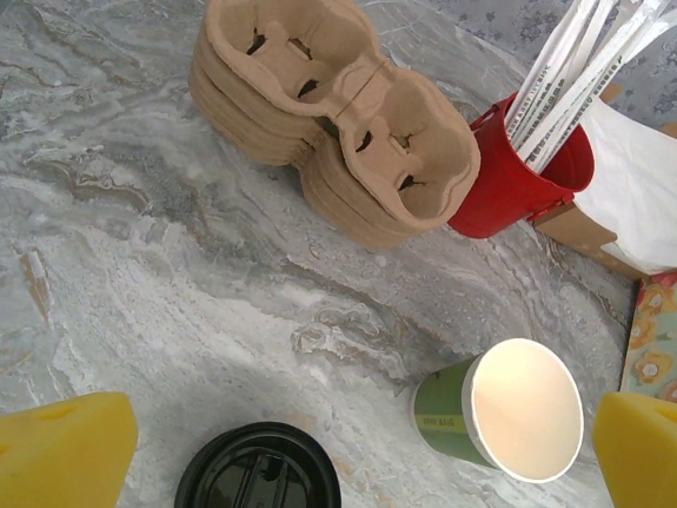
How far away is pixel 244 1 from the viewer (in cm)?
29.2

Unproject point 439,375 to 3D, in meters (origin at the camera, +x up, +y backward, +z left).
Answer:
(-0.092, -0.350, -0.077)

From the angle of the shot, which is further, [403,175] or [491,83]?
[491,83]

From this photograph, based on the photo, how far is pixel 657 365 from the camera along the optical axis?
1.462 ft

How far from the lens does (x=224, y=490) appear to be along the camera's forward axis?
277 mm

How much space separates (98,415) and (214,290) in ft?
0.919

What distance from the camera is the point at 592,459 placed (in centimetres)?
42.5

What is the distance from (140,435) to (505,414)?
9.96 inches

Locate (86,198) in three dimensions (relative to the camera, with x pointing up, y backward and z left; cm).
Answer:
(4.1, -35.0, 18.8)

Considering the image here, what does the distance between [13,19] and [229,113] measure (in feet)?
0.697

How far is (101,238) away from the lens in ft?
1.131

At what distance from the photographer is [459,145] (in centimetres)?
34.7

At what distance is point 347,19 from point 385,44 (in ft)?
0.688

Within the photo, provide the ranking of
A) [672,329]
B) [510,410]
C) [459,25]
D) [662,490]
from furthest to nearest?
[459,25]
[672,329]
[510,410]
[662,490]

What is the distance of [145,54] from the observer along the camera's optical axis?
404 mm

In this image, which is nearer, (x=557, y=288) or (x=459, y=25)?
(x=557, y=288)

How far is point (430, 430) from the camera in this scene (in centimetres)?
34.3
